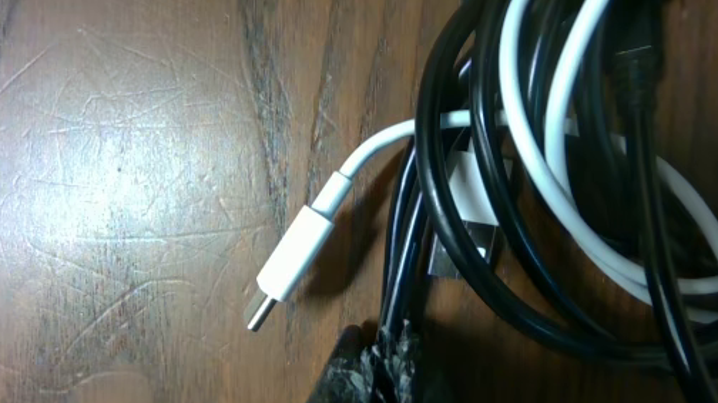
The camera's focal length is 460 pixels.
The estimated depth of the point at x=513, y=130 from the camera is 7.6 centimeters.
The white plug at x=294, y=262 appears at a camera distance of 9.3 centimeters.
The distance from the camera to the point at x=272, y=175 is 9.9 centimeters.
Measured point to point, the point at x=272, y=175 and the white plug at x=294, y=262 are 1.9 centimeters apart.
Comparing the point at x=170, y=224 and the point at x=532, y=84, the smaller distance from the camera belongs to the point at x=532, y=84.
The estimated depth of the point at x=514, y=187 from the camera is 9.1 centimeters.
